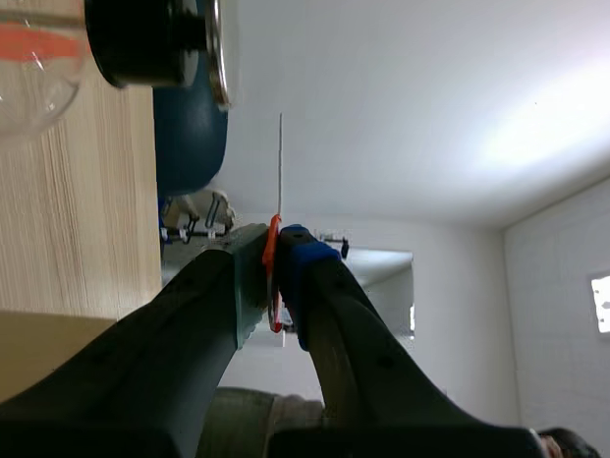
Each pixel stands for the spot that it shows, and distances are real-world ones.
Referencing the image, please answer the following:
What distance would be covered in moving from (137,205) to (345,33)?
2.982 ft

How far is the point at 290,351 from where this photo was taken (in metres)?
2.44

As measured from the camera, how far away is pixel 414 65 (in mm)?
1223

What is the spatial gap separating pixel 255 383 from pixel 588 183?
2.18 m

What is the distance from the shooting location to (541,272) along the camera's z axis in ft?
7.41

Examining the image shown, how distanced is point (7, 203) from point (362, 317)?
273 mm

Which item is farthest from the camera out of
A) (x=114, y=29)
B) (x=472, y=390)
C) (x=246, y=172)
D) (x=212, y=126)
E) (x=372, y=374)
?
(x=472, y=390)

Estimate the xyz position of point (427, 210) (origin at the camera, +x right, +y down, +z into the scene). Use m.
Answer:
(0.776, -0.115, 2.416)

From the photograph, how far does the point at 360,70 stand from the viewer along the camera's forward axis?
49.52 inches

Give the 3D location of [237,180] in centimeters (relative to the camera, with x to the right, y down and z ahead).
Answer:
(-37.5, -27.0, 213.7)

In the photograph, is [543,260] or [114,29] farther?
[543,260]

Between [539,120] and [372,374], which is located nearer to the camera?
[372,374]

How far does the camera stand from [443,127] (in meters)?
1.54

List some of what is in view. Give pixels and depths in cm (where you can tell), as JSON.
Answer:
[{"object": "stopper", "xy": [148, 37], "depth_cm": 11.7}, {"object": "disc", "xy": [282, 159]}]

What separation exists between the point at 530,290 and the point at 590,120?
4.092 ft

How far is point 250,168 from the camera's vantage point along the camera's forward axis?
2.00 metres

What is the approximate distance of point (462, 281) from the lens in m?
2.58

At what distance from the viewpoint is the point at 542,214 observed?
227.9 centimetres
